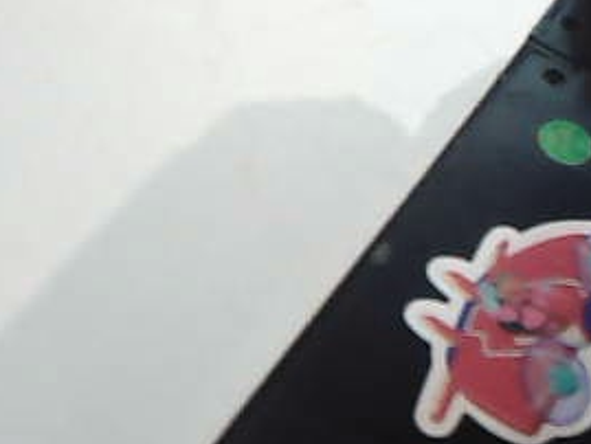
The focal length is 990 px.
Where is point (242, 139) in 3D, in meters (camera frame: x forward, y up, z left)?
(0.193, 0.016, 0.010)

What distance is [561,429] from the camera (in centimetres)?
14.3

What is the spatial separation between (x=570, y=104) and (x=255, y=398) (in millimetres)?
82

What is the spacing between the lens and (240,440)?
139 millimetres

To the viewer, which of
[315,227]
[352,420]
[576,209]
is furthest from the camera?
[315,227]

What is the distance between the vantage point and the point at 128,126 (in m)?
0.189

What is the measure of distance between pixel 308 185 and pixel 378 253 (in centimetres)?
3.7

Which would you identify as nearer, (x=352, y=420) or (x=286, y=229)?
(x=352, y=420)

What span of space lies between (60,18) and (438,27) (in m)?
0.078

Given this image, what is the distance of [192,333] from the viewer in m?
0.171

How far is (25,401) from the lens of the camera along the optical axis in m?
0.160

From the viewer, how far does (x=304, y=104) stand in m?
0.201

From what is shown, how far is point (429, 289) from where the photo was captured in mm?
155

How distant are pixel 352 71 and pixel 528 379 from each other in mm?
85

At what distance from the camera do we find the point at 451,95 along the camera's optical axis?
210 mm

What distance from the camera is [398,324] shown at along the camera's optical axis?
0.494ft

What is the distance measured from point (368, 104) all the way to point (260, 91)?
2.2cm

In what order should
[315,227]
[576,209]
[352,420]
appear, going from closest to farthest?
1. [352,420]
2. [576,209]
3. [315,227]

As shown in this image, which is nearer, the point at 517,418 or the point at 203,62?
the point at 517,418

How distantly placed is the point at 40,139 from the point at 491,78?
0.093 meters

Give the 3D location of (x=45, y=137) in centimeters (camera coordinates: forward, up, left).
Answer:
(18.5, 1.5, 4.4)

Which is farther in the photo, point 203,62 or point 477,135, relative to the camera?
point 203,62

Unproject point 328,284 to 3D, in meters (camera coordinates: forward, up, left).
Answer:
(0.181, -0.011, -0.006)
